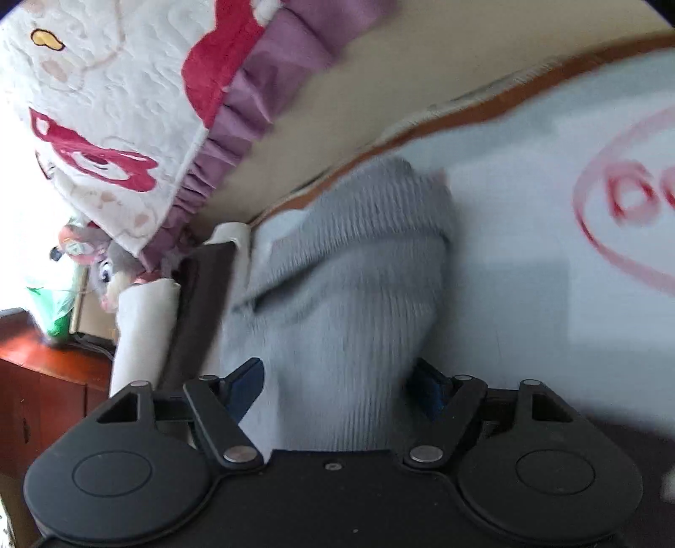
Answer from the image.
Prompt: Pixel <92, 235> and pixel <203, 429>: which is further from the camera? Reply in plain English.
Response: Pixel <92, 235>, I'd say.

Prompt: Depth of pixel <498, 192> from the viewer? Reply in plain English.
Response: Somewhere near 139 mm.

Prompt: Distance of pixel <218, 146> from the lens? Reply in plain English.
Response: Roughly 277 mm from the viewpoint.

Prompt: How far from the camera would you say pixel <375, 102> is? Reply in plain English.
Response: Maybe 194 mm.

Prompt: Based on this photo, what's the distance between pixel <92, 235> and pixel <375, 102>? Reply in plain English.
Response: Straight line: 748 mm.

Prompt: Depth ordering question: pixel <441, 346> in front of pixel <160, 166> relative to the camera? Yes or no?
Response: yes

